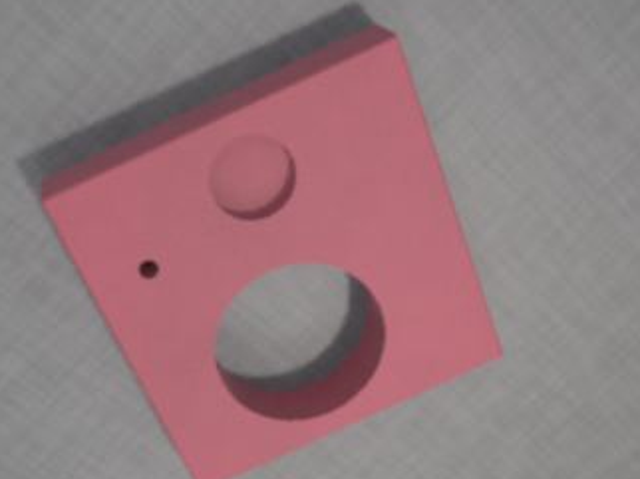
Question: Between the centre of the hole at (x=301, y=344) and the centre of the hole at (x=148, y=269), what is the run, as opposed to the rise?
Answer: Approx. 0.041 meters.

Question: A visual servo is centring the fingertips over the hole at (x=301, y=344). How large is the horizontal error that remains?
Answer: Approx. 0.033 meters.

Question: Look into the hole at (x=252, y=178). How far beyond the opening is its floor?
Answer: Approx. 0.004 meters.

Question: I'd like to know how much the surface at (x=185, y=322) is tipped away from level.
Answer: Approx. 0 deg.

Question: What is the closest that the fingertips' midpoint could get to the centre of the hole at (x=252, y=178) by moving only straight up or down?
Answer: Approx. 0.030 meters.

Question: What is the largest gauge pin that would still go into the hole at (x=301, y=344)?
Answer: Approx. 0.042 meters.

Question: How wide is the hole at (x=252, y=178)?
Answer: Approx. 0.019 meters.

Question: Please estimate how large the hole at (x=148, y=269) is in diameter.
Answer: Approx. 0.005 meters.

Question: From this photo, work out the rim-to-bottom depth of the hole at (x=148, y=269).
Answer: Approx. 0.007 meters.

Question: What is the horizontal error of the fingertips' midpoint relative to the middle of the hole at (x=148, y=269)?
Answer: Approx. 0.008 meters.

